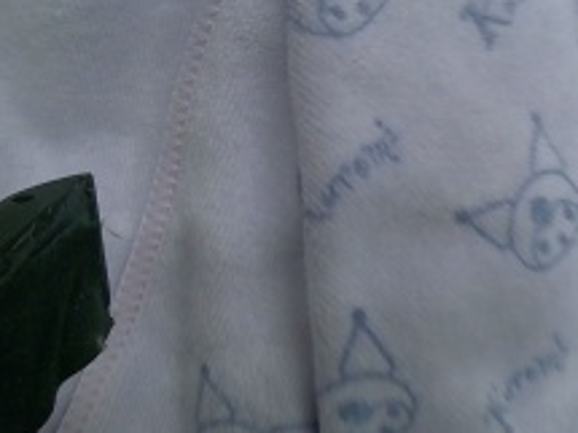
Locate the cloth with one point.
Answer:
[434,133]

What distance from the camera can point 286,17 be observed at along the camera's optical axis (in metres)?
0.145

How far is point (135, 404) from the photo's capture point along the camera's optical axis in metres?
0.141

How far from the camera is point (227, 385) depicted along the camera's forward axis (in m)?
0.140

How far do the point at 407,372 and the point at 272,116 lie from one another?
0.229 ft

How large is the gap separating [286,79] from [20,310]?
93mm

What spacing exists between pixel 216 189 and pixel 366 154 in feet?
0.122

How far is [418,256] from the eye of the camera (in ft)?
0.452

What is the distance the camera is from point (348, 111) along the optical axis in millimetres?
139

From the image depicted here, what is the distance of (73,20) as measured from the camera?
0.143 m

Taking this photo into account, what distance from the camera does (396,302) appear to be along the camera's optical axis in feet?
0.449

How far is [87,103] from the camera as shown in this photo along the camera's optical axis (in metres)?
0.143

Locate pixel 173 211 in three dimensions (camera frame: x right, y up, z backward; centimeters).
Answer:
(-2.7, 0.1, -14.3)

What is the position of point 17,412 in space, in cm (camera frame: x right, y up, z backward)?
(-3.2, -2.3, -7.2)

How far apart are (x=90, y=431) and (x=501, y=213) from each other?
10.9cm
